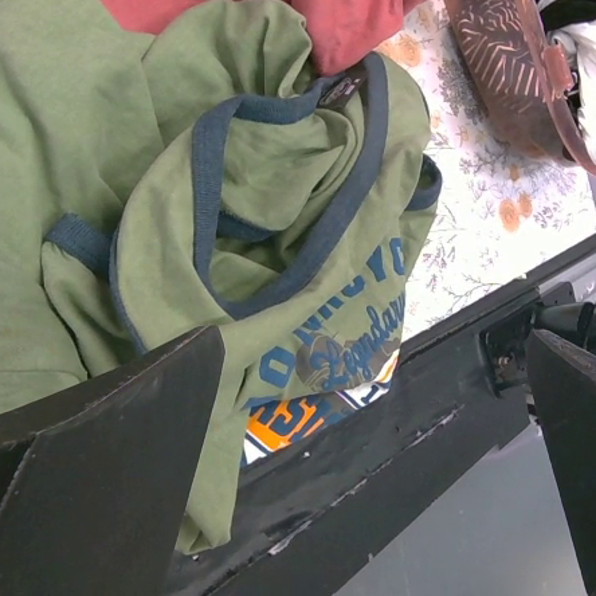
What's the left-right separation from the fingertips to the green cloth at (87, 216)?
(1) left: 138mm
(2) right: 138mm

1

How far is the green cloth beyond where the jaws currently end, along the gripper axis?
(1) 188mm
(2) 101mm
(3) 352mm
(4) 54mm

2

